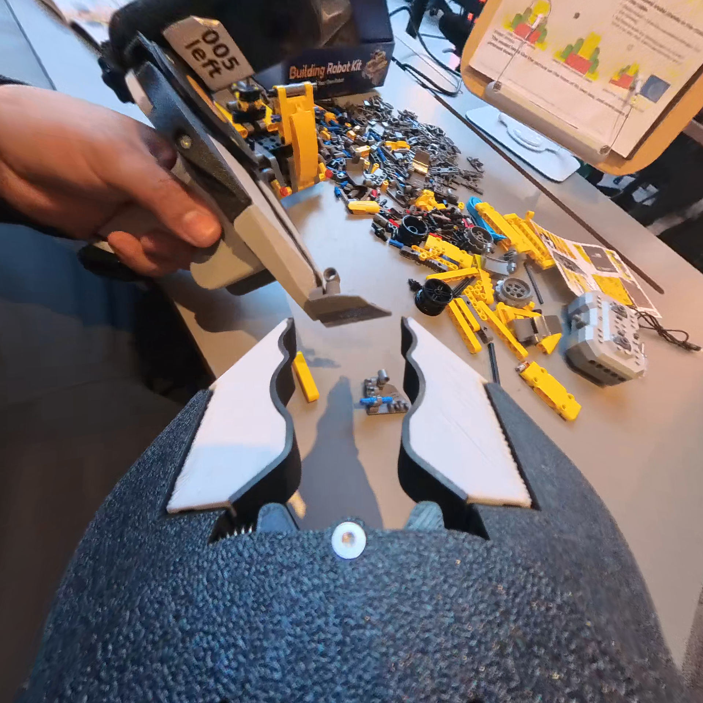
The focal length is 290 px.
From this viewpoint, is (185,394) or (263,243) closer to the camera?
(263,243)

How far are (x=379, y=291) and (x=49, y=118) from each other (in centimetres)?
23.0

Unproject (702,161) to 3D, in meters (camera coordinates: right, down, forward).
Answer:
(1.435, -0.777, 1.207)

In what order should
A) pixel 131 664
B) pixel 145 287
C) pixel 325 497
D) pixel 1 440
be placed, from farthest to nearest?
pixel 145 287 → pixel 1 440 → pixel 325 497 → pixel 131 664

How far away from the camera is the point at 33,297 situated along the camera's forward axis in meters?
0.263

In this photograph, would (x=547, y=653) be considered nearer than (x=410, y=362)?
Yes

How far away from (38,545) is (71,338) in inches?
6.31

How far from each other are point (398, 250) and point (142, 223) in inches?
9.04

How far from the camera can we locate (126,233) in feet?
0.584

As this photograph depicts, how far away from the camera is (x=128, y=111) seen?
304mm

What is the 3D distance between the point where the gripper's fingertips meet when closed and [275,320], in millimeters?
104

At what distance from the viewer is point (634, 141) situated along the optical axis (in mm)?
446

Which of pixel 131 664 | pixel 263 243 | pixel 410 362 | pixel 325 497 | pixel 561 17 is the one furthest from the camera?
pixel 561 17

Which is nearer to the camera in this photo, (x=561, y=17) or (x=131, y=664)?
(x=131, y=664)

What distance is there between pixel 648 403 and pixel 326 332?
1.131 ft

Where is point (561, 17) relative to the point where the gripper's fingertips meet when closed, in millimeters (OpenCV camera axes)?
(298, -460, 265)

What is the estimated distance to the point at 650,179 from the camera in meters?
1.686

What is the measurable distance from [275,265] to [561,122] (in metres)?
0.557

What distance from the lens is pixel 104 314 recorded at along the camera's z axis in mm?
286

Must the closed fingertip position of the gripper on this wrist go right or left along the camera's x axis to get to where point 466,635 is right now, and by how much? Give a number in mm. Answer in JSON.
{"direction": "right", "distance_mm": 17}

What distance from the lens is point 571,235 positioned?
17.70 inches

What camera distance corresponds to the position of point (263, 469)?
67 millimetres

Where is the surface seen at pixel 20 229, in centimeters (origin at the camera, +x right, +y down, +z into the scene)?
(-32.5, -12.0, 29.0)

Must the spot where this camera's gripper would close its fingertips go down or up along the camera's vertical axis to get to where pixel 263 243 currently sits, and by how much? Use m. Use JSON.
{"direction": "up", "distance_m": 0.040}

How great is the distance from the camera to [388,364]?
0.803ft

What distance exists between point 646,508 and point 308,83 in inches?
17.91

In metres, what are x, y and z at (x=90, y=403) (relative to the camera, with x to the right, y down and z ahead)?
(-0.216, 0.043, 0.244)
